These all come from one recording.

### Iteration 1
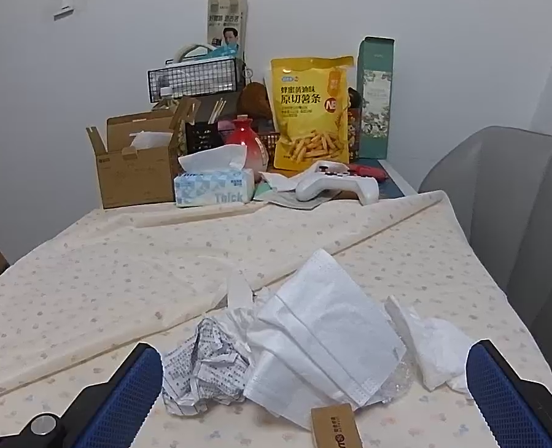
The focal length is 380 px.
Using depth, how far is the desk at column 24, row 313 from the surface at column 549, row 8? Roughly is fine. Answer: 1551 millimeters

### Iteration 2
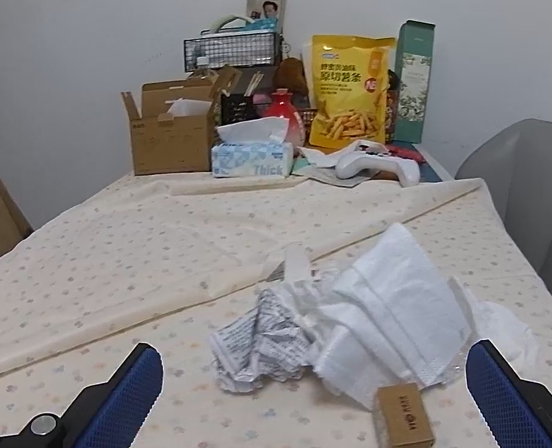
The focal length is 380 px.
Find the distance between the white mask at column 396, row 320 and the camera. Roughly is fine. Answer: 216 millimeters
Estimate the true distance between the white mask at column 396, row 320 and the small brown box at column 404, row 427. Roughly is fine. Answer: 66 millimeters

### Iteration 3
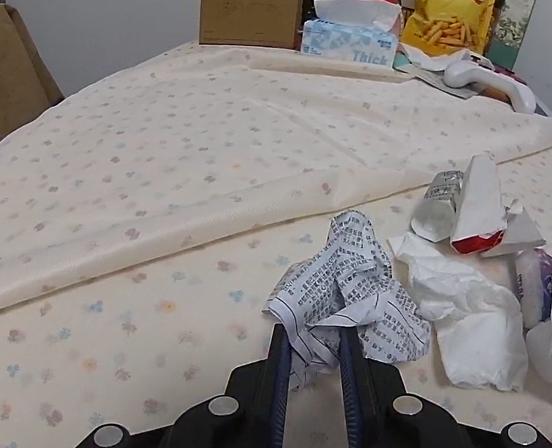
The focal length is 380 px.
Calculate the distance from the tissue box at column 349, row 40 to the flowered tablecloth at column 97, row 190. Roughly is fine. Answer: 413 millimeters
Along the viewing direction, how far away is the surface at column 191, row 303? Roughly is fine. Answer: 185 millimeters

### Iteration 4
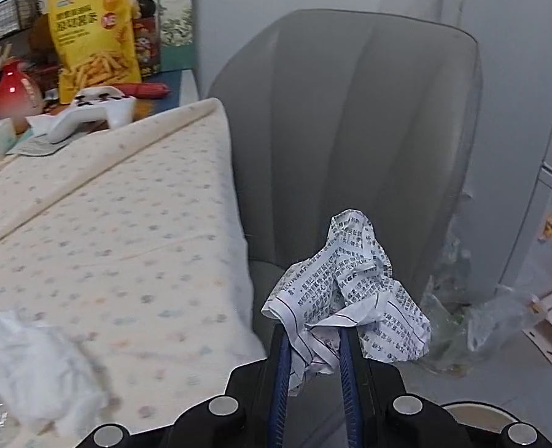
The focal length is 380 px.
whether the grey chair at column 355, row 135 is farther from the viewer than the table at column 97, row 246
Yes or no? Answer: yes
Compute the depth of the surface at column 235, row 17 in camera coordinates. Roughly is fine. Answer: 890 millimeters
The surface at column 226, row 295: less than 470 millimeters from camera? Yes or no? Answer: yes

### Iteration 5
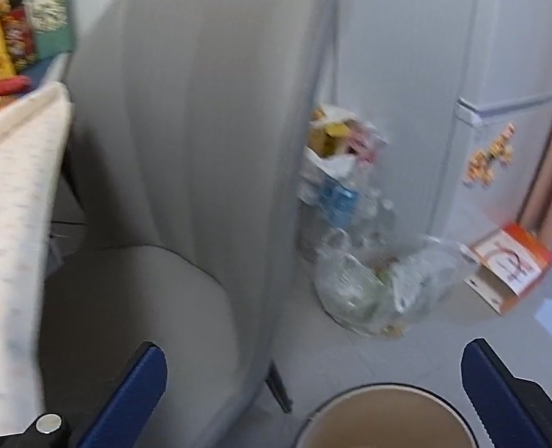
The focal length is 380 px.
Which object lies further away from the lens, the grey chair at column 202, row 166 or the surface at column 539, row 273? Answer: the surface at column 539, row 273
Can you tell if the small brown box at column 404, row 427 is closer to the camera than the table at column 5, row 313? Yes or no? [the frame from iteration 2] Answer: yes
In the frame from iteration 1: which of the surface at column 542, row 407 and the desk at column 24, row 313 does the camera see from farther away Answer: the desk at column 24, row 313

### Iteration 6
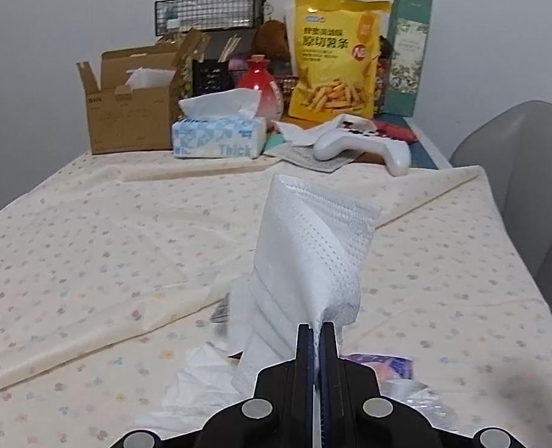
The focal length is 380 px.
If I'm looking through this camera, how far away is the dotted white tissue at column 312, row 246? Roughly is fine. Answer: 137 millimeters
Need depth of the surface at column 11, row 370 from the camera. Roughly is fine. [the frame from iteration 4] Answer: 159 millimeters
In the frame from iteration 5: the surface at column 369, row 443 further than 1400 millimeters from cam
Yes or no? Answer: no
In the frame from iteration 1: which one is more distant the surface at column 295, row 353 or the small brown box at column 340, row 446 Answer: the surface at column 295, row 353
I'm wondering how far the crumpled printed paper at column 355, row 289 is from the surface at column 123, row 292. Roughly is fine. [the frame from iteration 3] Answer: 123 millimeters
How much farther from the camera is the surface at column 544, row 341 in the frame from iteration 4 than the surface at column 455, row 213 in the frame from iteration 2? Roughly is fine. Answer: 400 millimeters
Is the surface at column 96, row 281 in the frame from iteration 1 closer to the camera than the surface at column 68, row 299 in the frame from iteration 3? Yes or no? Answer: no
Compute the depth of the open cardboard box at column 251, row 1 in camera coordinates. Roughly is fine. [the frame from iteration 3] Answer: 523 millimeters
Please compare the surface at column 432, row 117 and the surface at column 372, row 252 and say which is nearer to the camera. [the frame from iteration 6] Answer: the surface at column 372, row 252
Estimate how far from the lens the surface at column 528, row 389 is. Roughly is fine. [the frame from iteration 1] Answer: 72 millimeters
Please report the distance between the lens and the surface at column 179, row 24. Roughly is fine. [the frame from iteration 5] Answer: 455 millimeters
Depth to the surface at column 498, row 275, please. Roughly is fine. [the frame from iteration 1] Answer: 666 millimeters
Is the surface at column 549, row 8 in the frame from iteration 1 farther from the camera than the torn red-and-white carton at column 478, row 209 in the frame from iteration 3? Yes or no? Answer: yes
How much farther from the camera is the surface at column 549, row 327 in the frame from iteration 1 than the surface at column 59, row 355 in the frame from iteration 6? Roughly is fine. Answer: 275 millimeters
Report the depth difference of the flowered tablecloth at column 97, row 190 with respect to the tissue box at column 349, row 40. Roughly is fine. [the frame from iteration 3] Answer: -243 millimeters
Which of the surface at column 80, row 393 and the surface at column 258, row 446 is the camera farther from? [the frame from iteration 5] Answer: the surface at column 258, row 446
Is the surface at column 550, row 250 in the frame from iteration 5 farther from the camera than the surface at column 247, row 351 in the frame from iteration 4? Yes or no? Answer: yes
